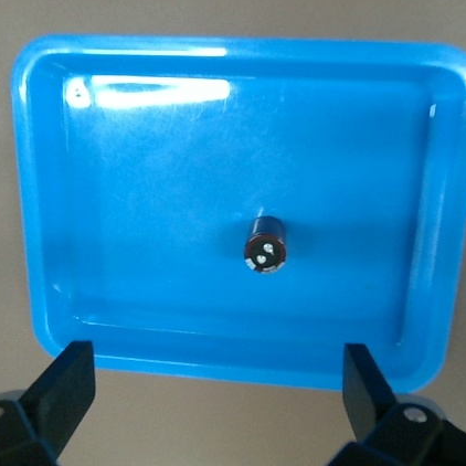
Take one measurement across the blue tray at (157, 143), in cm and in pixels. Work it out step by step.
Actual size: about 26.3 cm
Edges: (239, 380), (250, 39)
Size in pixels = sqrt((250 - 239)^2 + (380 - 39)^2) = 341 px
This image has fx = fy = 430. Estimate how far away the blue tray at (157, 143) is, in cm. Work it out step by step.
Depth = focal length * actual size / size in pixels = 430 * 26.3 / 341 = 33.2 cm
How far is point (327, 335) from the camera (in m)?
0.36
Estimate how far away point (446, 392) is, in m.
0.37
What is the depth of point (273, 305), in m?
0.36
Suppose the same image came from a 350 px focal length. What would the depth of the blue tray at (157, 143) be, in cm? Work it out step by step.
Depth = focal length * actual size / size in pixels = 350 * 26.3 / 341 = 27.0 cm
